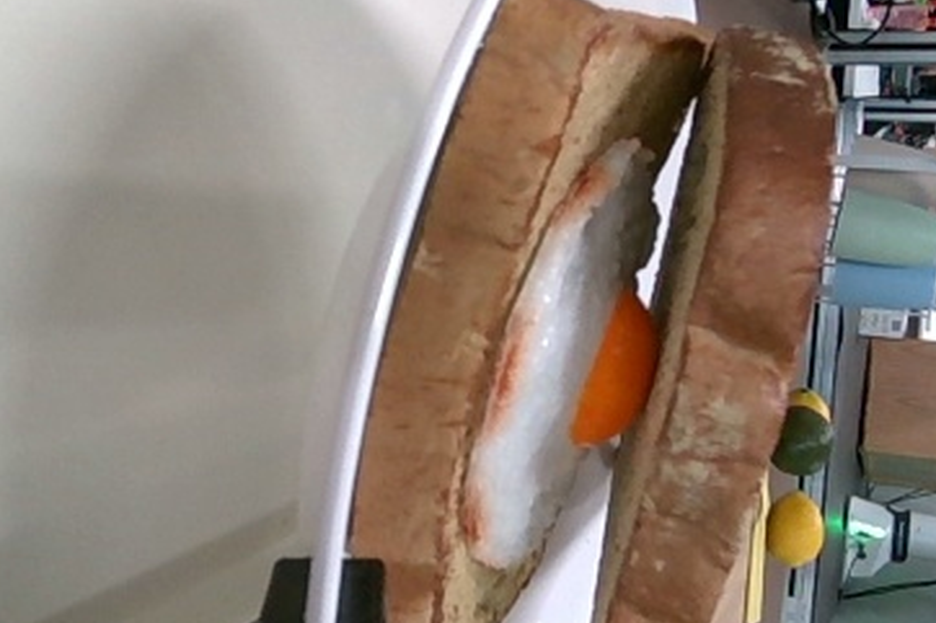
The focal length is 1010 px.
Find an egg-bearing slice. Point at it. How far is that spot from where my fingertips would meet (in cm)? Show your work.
Where the fingertips would meet: at (328, 617), depth: about 16.4 cm
Egg-bearing slice: at (598, 239), depth: about 18.9 cm
Ahead = object depth - fingertip depth = 18.9 - 16.4 = 2.5 cm
Right of the fingertips: about 4.9 cm
Down from the fingertips: about -6.2 cm
Distance = sqrt(ahead^2 + right^2 + down^2) = sqrt(2.5^2 + 4.9^2 + (-6.2)^2) = 8.3 cm
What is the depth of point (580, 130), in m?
0.168
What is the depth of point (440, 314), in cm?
17.0
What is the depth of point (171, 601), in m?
0.235
